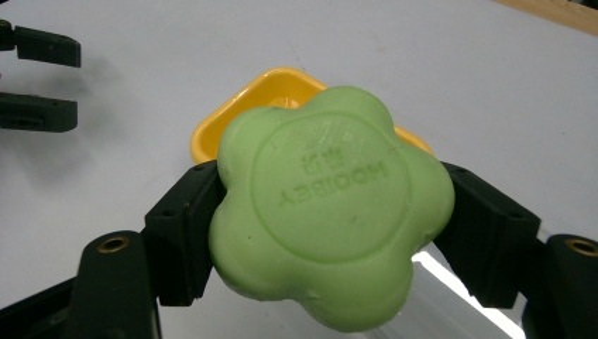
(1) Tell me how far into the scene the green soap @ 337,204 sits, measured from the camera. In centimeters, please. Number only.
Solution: 6.7
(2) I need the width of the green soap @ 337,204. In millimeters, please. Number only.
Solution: 55
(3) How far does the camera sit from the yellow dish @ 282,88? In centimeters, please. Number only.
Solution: 21.5
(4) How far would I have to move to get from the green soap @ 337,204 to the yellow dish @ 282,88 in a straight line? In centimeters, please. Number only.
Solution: 16.3
